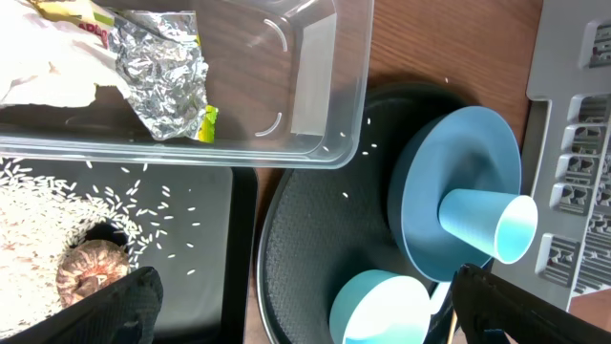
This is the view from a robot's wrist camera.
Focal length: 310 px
In the camera image, which side of the cup at pixel (489,218), right or left, is the one nearer the gripper?

left

The light blue bowl at pixel (461,153) should sit in the middle of the final image. Adding canvas is not allowed, only trimming: which side, right or left?

left

